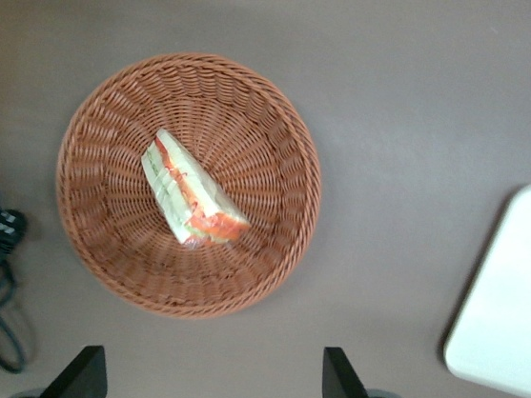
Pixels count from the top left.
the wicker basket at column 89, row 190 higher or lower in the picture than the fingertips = higher
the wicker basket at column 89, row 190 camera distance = 43.6 cm
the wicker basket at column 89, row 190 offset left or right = 17.0 cm to the left
